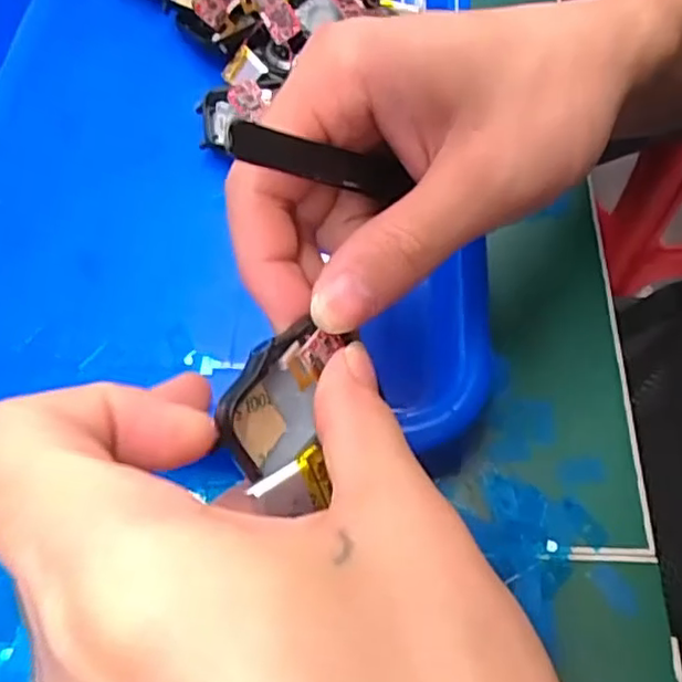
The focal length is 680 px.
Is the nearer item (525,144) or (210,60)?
(525,144)

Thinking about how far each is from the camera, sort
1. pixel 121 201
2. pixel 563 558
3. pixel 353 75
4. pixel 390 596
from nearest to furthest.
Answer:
pixel 390 596 → pixel 353 75 → pixel 563 558 → pixel 121 201

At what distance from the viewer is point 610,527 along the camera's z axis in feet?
0.769

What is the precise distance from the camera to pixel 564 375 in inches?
10.02

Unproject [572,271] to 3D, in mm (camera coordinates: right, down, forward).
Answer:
(91, -28, 261)

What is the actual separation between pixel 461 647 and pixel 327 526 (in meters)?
0.031

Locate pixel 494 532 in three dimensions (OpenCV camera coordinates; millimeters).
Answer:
(53, 63, 237)

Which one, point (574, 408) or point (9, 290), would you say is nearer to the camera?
point (574, 408)

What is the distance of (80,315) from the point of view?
0.273m

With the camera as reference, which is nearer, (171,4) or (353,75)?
(353,75)

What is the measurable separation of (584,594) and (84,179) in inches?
10.41

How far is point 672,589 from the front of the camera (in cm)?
32.9

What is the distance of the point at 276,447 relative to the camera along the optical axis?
6.96 inches

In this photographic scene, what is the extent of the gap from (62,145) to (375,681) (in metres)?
0.296

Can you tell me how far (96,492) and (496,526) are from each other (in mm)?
160

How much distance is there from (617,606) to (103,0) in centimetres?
37.4

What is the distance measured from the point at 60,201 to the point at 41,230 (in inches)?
0.70

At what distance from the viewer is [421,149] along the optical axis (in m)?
0.174

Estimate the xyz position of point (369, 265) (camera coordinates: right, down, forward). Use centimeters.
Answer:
(0.8, -2.0, 17.2)

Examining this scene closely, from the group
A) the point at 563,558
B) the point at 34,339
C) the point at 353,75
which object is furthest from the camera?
the point at 34,339

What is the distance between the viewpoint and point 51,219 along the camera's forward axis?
11.82 inches

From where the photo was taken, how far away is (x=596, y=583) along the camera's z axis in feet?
0.750

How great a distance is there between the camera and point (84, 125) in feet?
1.073
